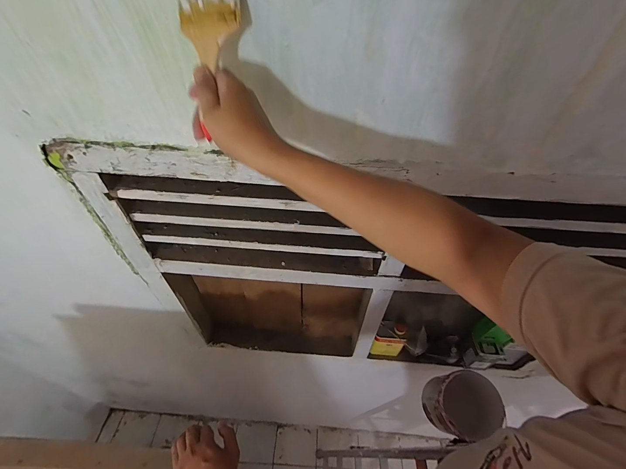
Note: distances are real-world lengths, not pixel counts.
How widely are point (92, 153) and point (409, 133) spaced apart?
525 mm

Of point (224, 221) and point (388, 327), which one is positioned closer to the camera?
point (224, 221)

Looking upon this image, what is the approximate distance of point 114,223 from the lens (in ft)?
2.080

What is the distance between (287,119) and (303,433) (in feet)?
8.705

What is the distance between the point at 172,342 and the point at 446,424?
1.996 meters

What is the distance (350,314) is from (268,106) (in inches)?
32.72

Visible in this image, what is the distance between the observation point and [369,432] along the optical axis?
2331mm

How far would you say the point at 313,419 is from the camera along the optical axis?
2.420m

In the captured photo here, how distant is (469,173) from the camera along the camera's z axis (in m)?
0.467

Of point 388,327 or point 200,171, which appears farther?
point 388,327

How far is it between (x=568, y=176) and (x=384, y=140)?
0.983ft

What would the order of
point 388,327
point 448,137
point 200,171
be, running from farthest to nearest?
point 388,327 > point 200,171 > point 448,137

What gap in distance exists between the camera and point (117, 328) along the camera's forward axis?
1904 millimetres

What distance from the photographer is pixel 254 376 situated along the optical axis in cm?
247.0

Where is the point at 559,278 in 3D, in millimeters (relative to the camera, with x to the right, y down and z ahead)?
(199, 36, 237)

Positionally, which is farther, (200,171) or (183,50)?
(200,171)

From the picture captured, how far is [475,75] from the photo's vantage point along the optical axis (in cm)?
36.4

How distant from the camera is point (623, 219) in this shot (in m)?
0.520

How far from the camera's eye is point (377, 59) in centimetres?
36.1

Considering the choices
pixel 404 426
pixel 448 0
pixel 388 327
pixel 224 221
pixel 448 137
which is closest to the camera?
pixel 448 0

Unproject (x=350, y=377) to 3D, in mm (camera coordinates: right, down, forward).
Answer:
(312, 1200, 2451)

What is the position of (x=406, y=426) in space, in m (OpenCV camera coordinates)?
(0.739, 1.524, 2.322)

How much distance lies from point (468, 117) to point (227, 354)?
2.519 meters
